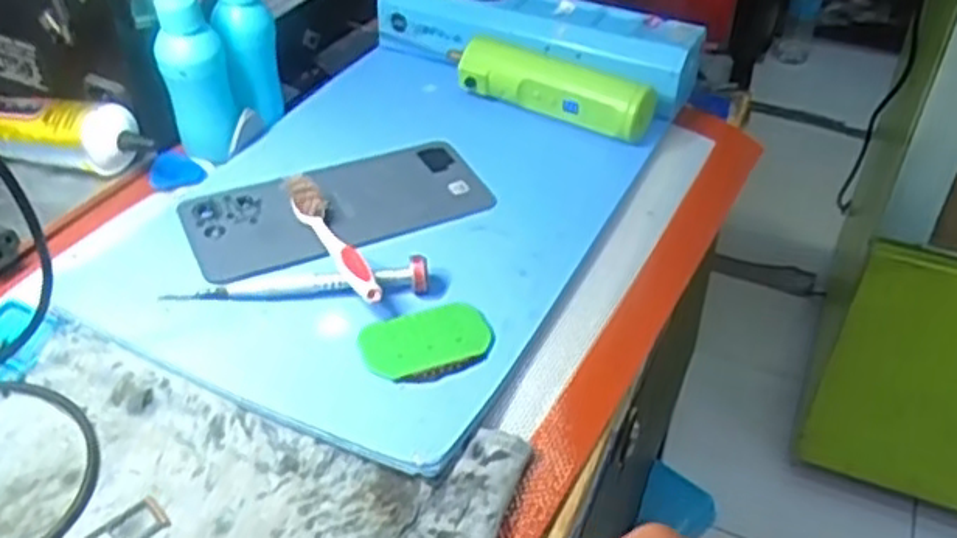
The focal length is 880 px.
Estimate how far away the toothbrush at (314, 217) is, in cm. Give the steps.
Edges: (291, 176), (374, 303)
Physical size across the line of sight: about 7.3 cm
Apparent size = sqrt((374 - 291)^2 + (303 - 176)^2) = 152 px
Depth = focal length * physical size / apparent size = 880 * 7.3 / 152 = 42.3 cm
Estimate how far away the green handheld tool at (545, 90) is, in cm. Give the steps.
Edges: (459, 58), (653, 118)
Physical size across the line of sight: about 12.2 cm
Apparent size = sqrt((653 - 459)^2 + (118 - 58)^2) = 203 px
Depth = focal length * physical size / apparent size = 880 * 12.2 / 203 = 52.9 cm
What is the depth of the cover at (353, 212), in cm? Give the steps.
Edges: (189, 246), (475, 174)
Physical size across the line of sight: about 15.6 cm
Apparent size = sqrt((475 - 189)^2 + (246 - 174)^2) = 295 px
Depth = focal length * physical size / apparent size = 880 * 15.6 / 295 = 46.5 cm
